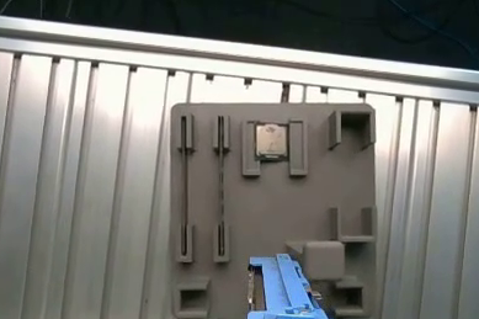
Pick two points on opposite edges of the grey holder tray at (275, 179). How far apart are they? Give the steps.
True span ≈ 20.0 cm
Opposite edges: (171, 211), (374, 211)
Span in the image = 374 - 171 = 203 px
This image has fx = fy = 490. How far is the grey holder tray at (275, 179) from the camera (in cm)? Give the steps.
Depth = focal length × true span / span in the image = 490 × 20.0 / 203 = 48.3 cm
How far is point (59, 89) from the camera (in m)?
0.50
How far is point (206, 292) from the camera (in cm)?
47.2
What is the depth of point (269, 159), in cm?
48.8
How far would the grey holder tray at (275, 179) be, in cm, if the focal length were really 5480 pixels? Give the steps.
Depth = focal length × true span / span in the image = 5480 × 20.0 / 203 = 539.9 cm
